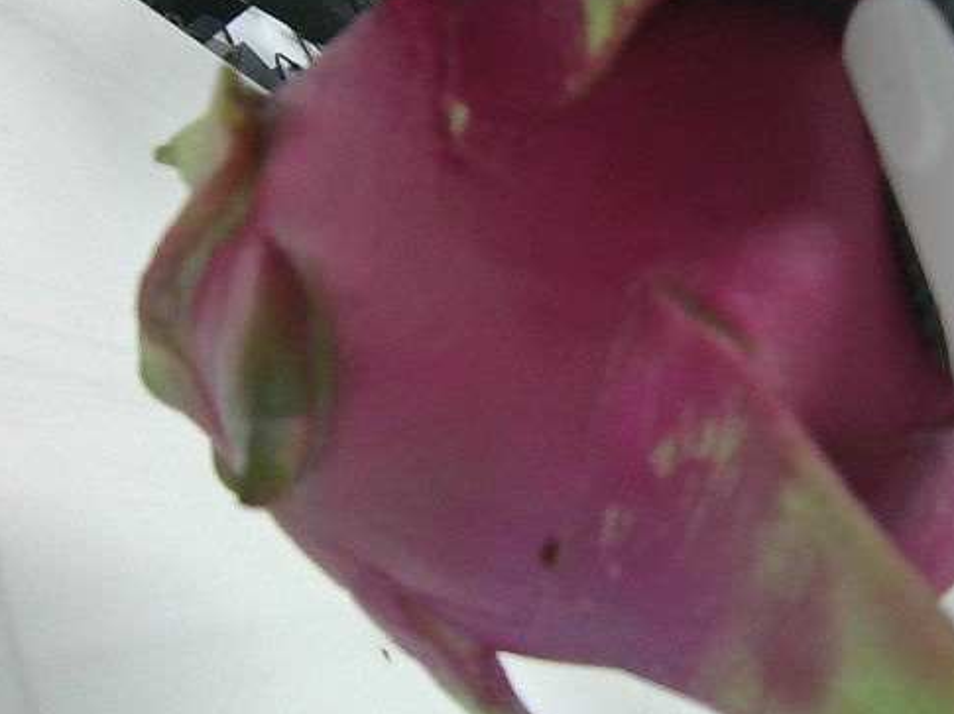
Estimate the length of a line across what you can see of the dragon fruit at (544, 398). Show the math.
Actual size: about 7.2 cm
Opposite edges: (231, 486), (909, 298)
Apparent size = sqrt((909 - 231)^2 + (486 - 298)^2) = 704 px
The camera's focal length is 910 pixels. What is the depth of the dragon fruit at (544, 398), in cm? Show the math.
Distance from the camera = focal length * actual size / apparent size = 910 * 7.2 / 704 = 9.3 cm
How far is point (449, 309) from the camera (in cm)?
8.8
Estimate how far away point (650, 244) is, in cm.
8.4
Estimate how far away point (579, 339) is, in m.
0.086
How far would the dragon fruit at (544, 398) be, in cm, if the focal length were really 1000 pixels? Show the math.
Distance from the camera = focal length * actual size / apparent size = 1000 * 7.2 / 704 = 10.2 cm
